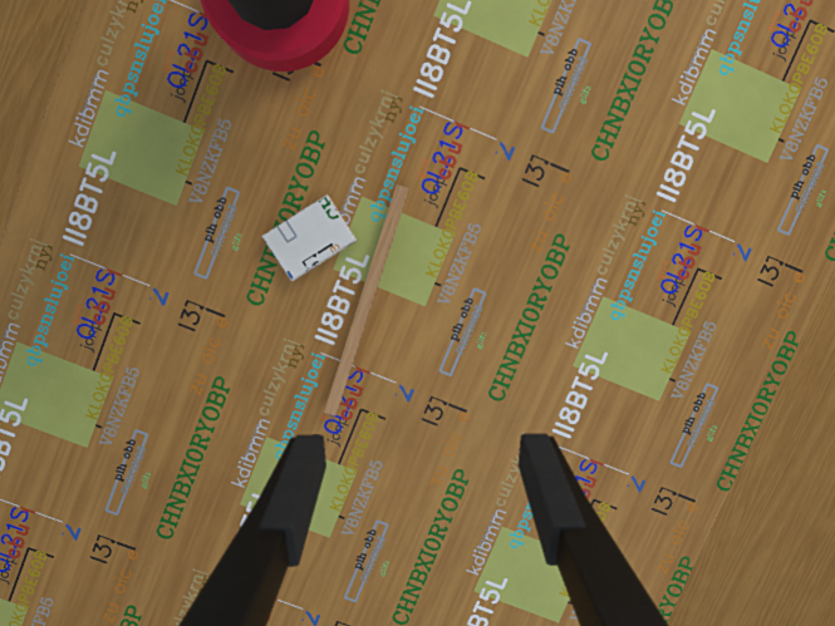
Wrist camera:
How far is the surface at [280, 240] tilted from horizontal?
0°
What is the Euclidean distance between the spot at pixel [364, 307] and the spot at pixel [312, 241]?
5.6 centimeters
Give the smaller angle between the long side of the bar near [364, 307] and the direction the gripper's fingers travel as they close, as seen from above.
72°
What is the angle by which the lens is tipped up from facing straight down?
8°
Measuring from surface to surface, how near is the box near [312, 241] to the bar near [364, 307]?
1.4 centimeters
